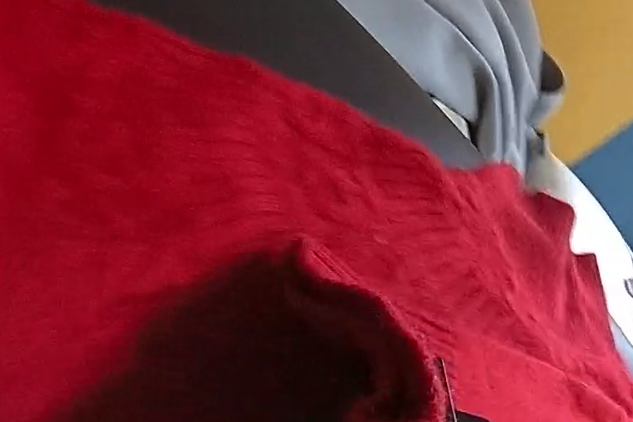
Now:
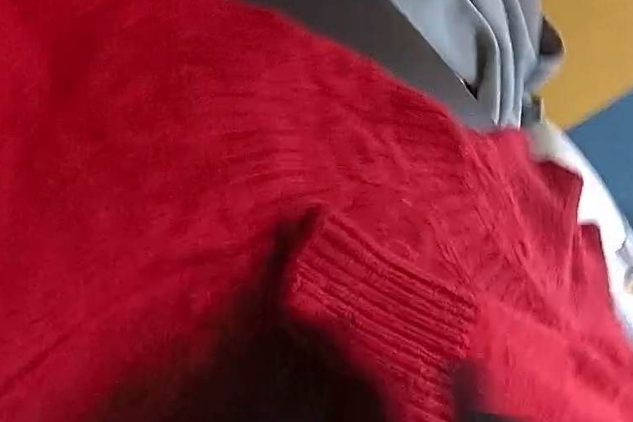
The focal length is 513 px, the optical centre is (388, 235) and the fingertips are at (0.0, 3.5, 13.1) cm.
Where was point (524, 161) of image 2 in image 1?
[512, 196]
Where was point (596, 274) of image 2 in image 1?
[593, 306]
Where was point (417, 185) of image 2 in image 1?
[393, 223]
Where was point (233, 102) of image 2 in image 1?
[206, 148]
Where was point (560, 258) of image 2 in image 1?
[550, 291]
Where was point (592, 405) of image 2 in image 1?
out of view
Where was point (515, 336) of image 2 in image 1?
[501, 367]
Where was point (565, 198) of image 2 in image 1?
[555, 231]
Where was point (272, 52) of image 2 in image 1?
[245, 99]
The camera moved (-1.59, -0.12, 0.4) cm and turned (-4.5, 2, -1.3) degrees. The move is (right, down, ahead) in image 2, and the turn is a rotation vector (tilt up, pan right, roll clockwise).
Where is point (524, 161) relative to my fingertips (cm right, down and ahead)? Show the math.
Match in image 1: (512, 196)
Lens distortion: too large to triangulate
Estimated depth ≈ 29.0 cm
Right of the camera ≈ 7.9 cm
Down from the camera ≈ -4.3 cm
Offset = (right, down, depth) − fingertips = (7.9, -4.3, 29.0) − (0.0, 3.5, 13.1) = (7.9, -7.8, 15.9) cm
If I closed now, would that point be between the fingertips? no
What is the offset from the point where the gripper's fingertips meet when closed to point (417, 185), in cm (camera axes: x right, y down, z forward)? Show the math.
Match in image 1: (393, 223)
Lens distortion: small
Without the rotation = (393, 223) rotated by (4.5, -2, 1.3) degrees = (376, 182)
Shift in x = 376 − 417 = -41 px
Pixels from centre = 376 − 388 = -12 px
Depth = (focal length × move right − pixels from centre × move ahead) / shift = (513 × (-1.59) − (-12) × 0.4) / (-41) = (-815.67 − (-4.8)) / (-41) = -810.87 / (-41) = 19.8 cm
Right of the camera = (x − centre x) × depth / focal length = (417 − 388) × 19.8 / 513 = 1.1 cm
Down from the camera = (y − centre y) × depth / focal length = (185 − 235) × 19.8 / 513 = -1.9 cm
Offset = (right, down, depth) − fingertips = (1.1, -1.9, 19.8) − (0.0, 3.5, 13.1) = (1.1, -5.4, 6.7) cm
If I closed now, would that point be between the fingertips? no
